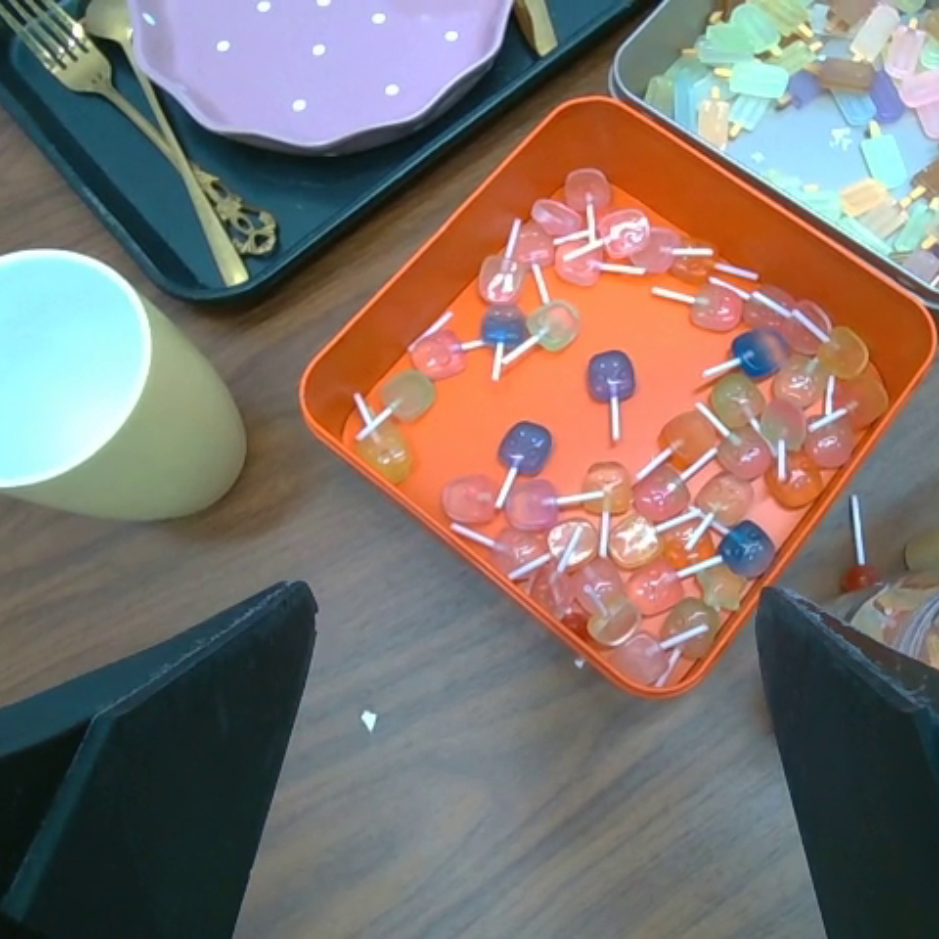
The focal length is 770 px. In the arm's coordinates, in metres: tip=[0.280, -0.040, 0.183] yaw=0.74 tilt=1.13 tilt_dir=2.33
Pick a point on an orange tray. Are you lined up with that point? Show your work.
Orange tray: at (687, 194)
Going straight down, the gripper lands at: (565, 646)
Gap right in the picture ≈ 0.051 m
Gap up in the picture ≈ 0.194 m
Picture right, in the arm's axes = (cos(yaw), sin(yaw)) = (cos(0.74), sin(0.74)) = (0.738, 0.674)
Picture up, in the arm's axes = (-sin(yaw), cos(yaw)) = (-0.674, 0.738)
Move = gap right · picture right + gap up · picture up = 0.051 · (0.738, 0.674) + 0.194 · (-0.674, 0.738) = (-0.093, 0.178) m
Goal = tip + move = (0.280, -0.040) + (-0.093, 0.178) = (0.187, 0.138) m
Distance to move = √((-0.093)² + 0.178²) = 0.201 m
Lined up (within 0.02 m)? 0.201 ≥ 0.02, so no
